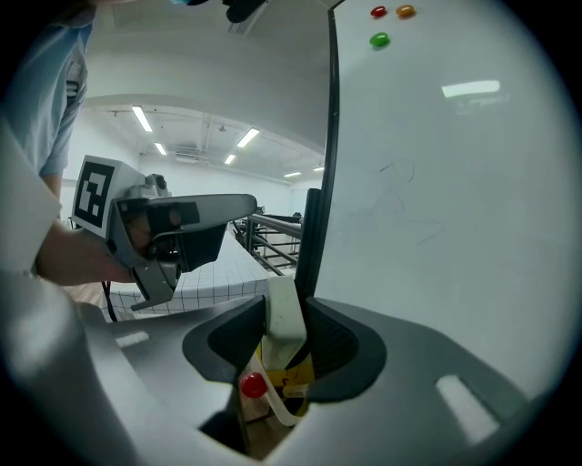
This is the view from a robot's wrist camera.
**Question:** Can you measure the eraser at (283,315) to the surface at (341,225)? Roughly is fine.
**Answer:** 0.12m

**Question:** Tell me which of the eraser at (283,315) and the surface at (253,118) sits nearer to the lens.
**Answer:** the eraser at (283,315)

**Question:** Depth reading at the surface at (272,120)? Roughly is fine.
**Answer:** 1.49m

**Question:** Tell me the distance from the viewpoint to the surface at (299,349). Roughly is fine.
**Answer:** 0.08m

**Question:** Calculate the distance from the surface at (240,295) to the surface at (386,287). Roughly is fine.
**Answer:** 0.69m

